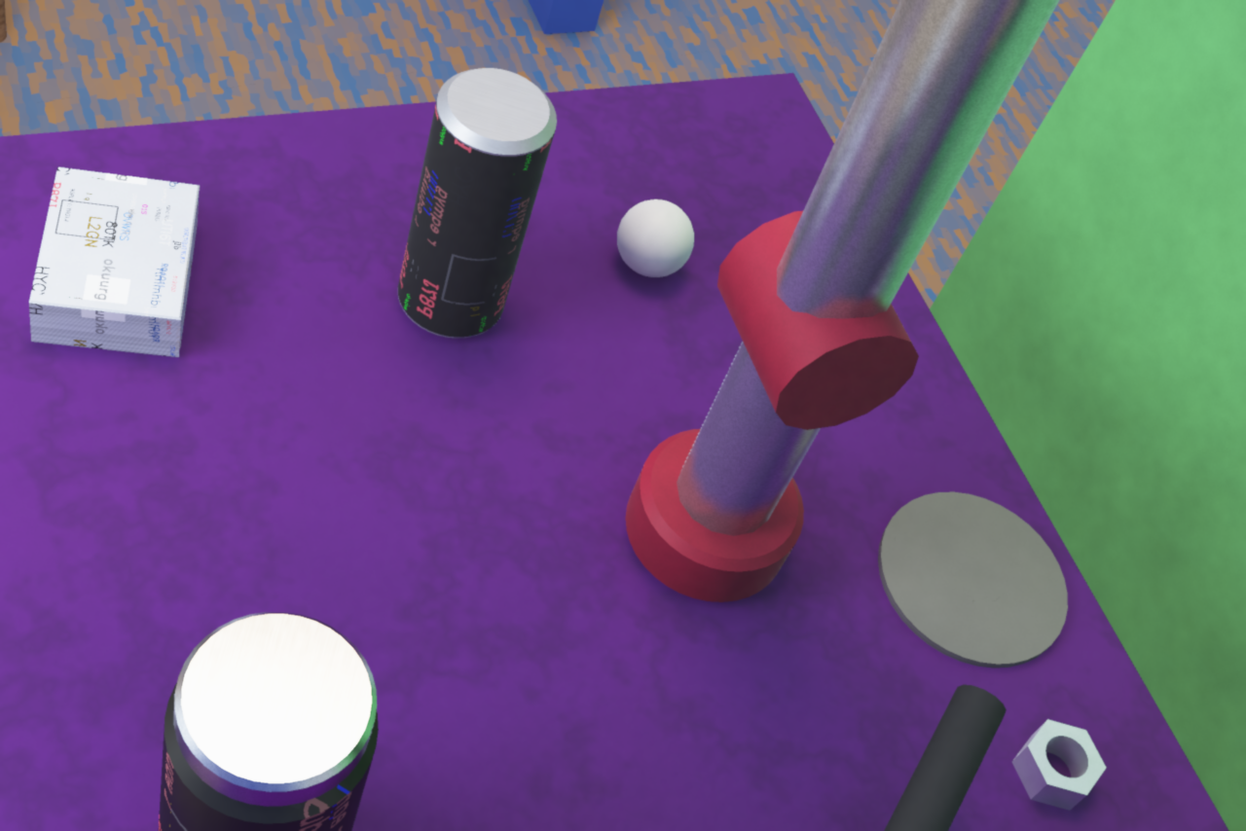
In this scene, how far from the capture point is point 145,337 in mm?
749

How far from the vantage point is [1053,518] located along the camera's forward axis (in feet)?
3.962

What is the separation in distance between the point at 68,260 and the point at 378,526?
0.184 meters

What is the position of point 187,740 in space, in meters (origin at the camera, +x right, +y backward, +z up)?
(-0.133, -0.506, -0.099)

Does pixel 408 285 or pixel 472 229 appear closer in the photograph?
pixel 472 229

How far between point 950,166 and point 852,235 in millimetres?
45

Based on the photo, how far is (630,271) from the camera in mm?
863

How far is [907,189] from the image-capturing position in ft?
1.845

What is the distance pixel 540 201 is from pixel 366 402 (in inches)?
6.61

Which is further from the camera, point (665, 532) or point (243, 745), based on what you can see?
point (665, 532)

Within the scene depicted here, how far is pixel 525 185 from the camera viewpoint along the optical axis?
0.729m

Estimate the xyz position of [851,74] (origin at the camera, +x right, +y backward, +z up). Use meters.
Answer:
(0.288, -2.092, 0.431)

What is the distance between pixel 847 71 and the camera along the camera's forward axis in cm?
209.3

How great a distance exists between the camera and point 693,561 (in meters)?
0.727

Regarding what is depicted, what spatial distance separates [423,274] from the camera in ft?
2.546

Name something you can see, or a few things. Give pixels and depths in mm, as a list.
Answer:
- coaster (972,580): 792 mm
- nut (1074,756): 742 mm

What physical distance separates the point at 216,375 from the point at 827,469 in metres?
0.297

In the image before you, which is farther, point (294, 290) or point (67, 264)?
point (294, 290)
